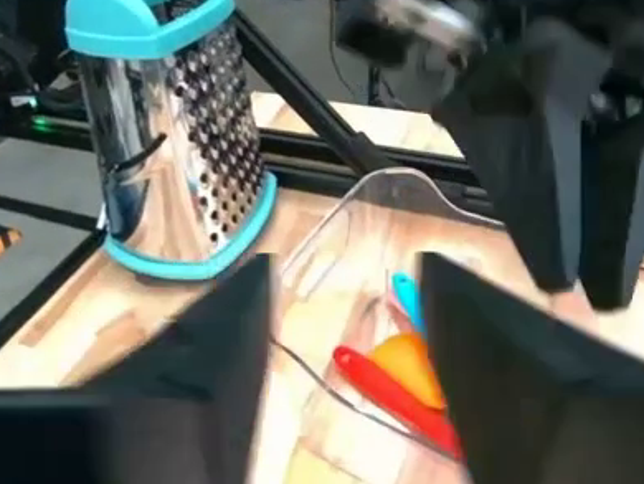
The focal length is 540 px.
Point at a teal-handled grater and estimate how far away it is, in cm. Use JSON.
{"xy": [152, 42], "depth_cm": 32.6}
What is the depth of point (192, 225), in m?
0.407
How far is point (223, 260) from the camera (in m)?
0.424
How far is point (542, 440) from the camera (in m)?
0.062
